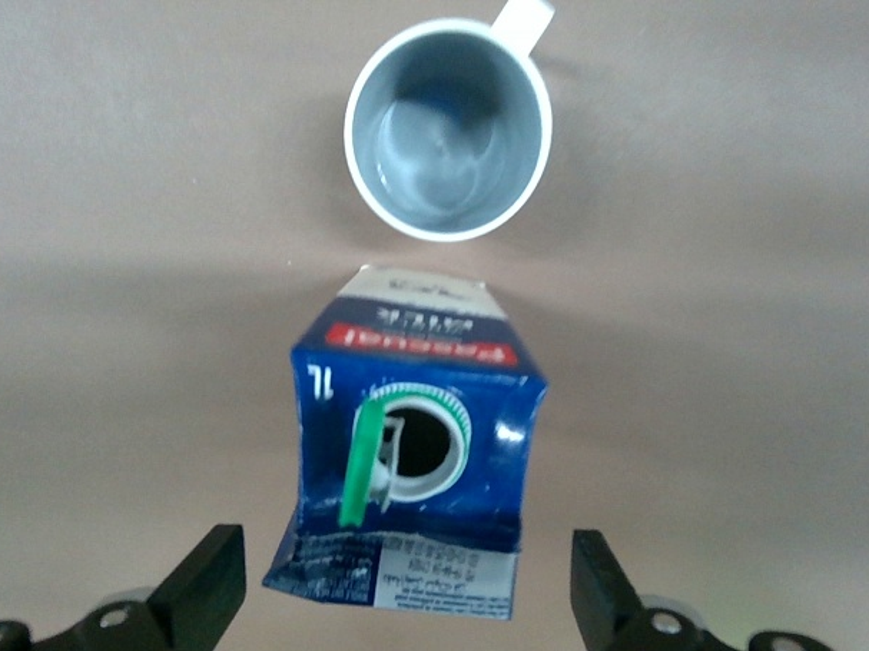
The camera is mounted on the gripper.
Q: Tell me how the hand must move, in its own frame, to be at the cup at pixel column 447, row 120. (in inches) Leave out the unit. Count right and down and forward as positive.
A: [0.5, -6.8, 5.9]
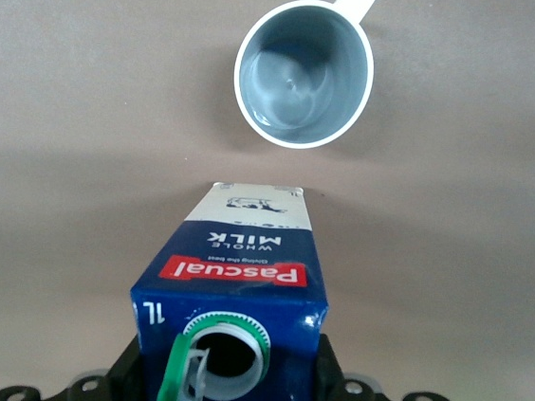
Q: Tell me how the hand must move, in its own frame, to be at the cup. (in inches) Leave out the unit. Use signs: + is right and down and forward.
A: [1.9, -6.8, 5.8]
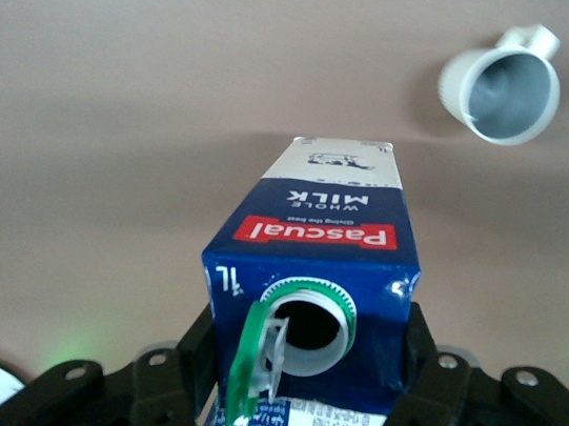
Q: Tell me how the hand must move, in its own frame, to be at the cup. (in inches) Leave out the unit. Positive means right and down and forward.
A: [7.1, -5.2, 10.9]
